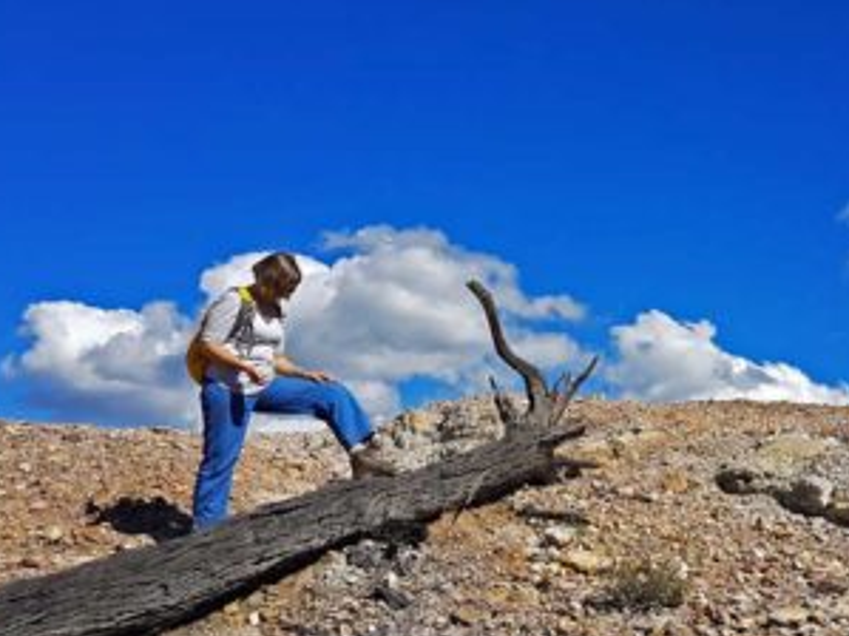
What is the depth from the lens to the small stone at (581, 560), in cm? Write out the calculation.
Opposite edges: (557, 556), (610, 567)
Physical size across the view ≈ 30.2 cm
Apparent size = √((610 − 557)² + (567 − 556)²) = 54 px
Focal length ≈ 1380 px
Distance from the camera = focal length × physical size / apparent size = 1380 × 30.2 / 54 = 771.8 cm
